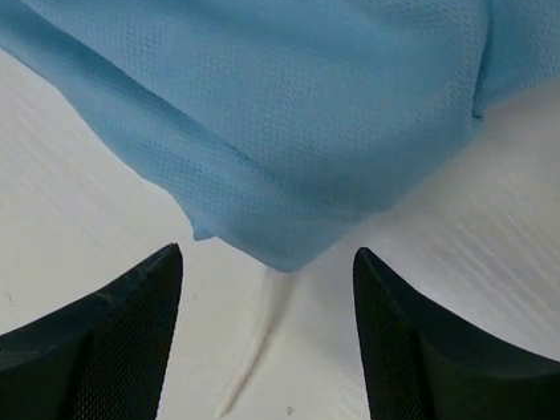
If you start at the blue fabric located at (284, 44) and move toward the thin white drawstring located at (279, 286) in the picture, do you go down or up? down
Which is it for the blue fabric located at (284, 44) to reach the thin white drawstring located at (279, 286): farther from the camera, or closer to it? farther
